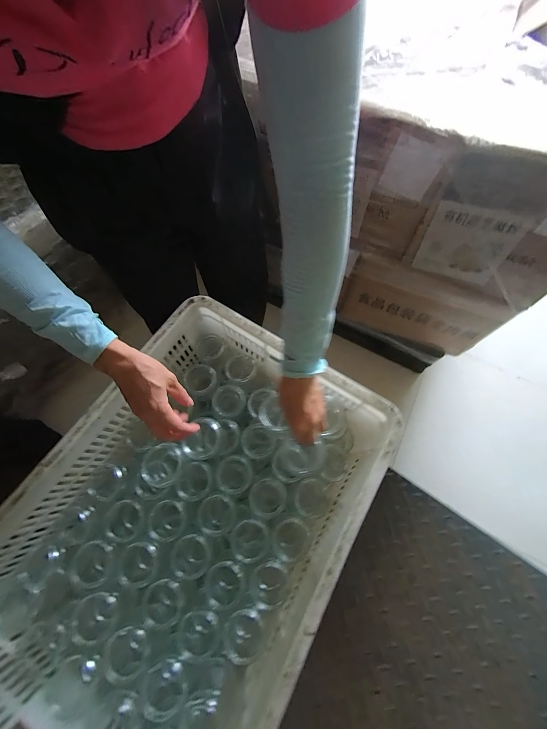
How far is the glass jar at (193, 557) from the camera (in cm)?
46.4
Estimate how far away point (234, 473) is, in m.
0.495
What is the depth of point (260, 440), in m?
0.505
